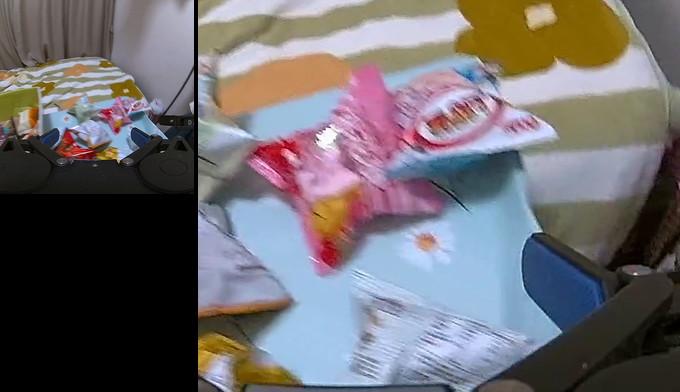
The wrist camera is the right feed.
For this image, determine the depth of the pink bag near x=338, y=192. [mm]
approximately 360 mm
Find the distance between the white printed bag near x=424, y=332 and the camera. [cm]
approximately 28.2 cm
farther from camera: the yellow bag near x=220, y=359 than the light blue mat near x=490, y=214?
no
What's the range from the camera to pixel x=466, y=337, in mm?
approximately 280 mm
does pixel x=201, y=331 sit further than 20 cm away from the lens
yes
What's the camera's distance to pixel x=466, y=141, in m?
approximately 0.364 m
